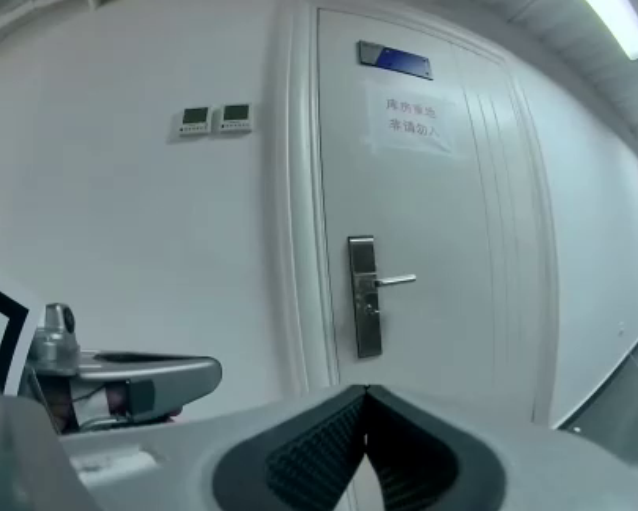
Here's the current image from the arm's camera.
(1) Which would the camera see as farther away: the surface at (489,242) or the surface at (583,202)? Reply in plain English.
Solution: Of the surface at (489,242) and the surface at (583,202), the more distant from the viewpoint is the surface at (583,202).
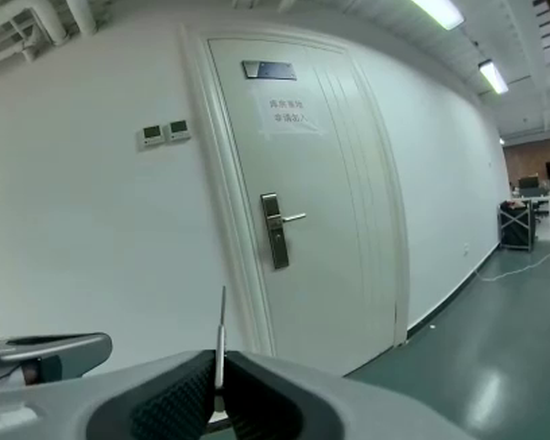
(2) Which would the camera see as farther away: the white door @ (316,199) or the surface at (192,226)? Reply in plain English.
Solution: Of the white door @ (316,199) and the surface at (192,226), the more distant from the viewpoint is the white door @ (316,199).
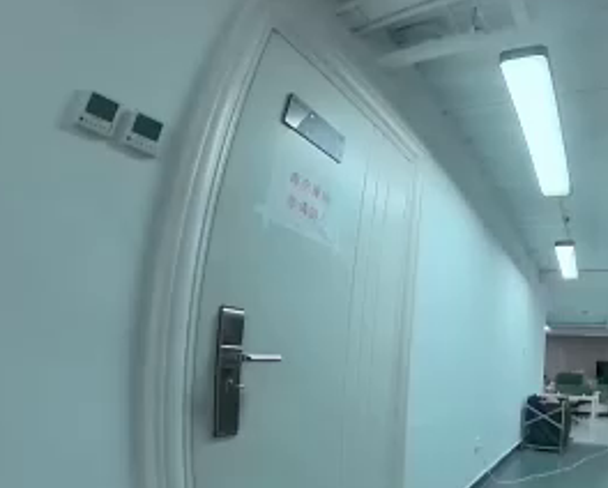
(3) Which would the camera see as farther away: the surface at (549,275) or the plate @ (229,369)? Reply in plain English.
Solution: Of the surface at (549,275) and the plate @ (229,369), the more distant from the viewpoint is the surface at (549,275).
